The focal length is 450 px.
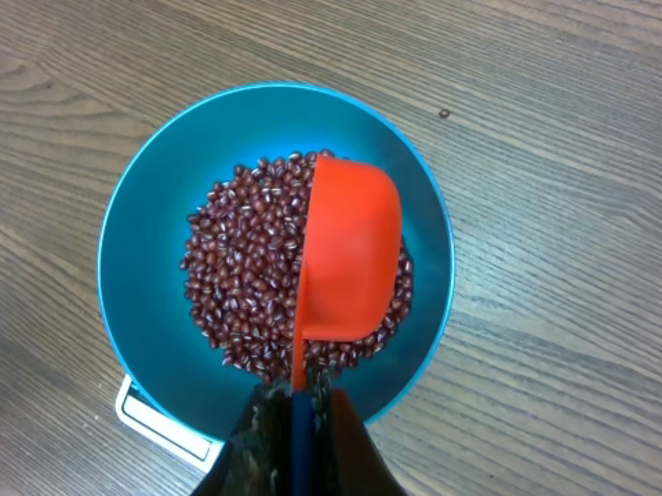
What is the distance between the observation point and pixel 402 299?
237 millimetres

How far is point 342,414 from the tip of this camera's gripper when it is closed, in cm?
1.8

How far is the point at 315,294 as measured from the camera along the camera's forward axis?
0.128 meters

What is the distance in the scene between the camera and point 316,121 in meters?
0.230

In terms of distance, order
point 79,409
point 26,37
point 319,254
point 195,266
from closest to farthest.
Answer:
point 319,254 < point 195,266 < point 79,409 < point 26,37

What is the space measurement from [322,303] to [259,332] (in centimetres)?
12.6

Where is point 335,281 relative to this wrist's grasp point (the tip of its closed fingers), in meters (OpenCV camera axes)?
(0.005, -0.025, 0.034)

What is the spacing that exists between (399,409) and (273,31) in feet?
0.902

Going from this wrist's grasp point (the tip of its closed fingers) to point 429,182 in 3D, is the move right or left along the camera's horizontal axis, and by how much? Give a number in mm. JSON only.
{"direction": "right", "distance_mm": 45}

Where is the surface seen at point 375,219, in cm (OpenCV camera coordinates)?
(1.3, -0.8, 13.4)

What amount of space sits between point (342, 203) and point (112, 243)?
141 millimetres

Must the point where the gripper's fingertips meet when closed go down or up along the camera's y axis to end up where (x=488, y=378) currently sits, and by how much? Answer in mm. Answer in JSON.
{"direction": "down", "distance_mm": 46}

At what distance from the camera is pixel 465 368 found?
0.926 ft

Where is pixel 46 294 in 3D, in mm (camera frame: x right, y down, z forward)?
(-214, 35, 326)

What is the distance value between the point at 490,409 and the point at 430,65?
226mm

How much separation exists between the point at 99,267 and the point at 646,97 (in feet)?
1.085

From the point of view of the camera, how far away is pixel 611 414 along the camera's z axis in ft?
0.883

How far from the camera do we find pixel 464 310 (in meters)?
0.285

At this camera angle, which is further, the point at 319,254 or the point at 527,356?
the point at 527,356

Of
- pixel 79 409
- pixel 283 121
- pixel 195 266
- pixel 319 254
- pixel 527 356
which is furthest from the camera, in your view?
pixel 79 409

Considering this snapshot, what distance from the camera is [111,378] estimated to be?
313 millimetres

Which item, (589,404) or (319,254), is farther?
(589,404)

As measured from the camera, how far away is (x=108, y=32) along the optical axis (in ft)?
1.109

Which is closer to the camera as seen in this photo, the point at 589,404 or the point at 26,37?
the point at 589,404

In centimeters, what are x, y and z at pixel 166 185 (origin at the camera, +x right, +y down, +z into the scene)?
(-8.8, -3.4, 23.7)

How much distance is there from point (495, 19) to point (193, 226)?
0.781 ft

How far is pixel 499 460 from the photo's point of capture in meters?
0.275
